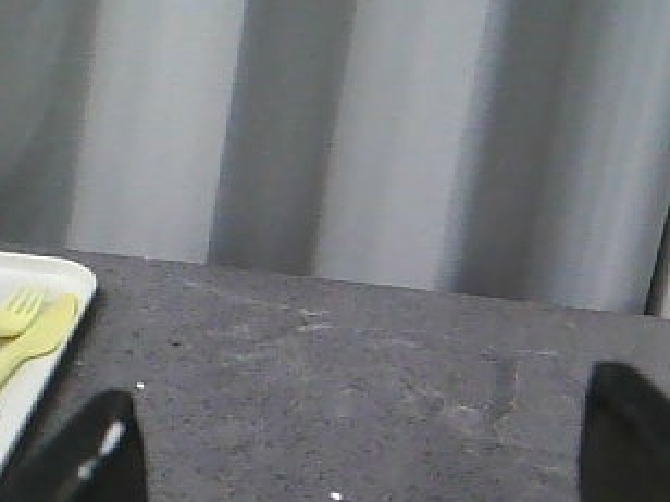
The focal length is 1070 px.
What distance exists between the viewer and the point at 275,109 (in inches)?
29.67

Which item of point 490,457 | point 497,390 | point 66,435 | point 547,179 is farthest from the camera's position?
point 547,179

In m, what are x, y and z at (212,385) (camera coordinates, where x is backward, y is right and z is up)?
(-0.617, -0.070, -0.076)

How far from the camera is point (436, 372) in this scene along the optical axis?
0.665 metres

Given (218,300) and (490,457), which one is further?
(218,300)

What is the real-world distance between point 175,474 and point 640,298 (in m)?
0.389

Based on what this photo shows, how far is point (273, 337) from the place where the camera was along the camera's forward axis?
2.227 ft

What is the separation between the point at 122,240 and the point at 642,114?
389 mm

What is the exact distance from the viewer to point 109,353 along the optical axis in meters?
0.637

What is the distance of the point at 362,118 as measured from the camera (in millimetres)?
774

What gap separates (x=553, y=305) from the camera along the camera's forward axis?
2.548 feet

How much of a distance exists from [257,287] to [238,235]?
6.2 centimetres

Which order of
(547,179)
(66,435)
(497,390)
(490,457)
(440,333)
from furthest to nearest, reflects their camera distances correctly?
(547,179) > (440,333) > (497,390) > (490,457) > (66,435)

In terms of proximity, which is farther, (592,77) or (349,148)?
(349,148)

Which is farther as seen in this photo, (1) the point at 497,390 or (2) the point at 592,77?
(2) the point at 592,77

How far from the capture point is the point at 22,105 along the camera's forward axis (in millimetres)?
767

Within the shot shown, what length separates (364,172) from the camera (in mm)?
785

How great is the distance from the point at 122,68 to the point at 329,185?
17.4cm

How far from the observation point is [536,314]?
2.476 feet

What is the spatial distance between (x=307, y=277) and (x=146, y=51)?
19.7 centimetres

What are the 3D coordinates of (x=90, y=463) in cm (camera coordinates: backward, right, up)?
(-9.6, -2.1, -1.8)

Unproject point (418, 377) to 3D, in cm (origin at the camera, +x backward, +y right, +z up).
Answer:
(-65.7, 5.1, -7.6)

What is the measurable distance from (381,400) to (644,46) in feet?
0.987
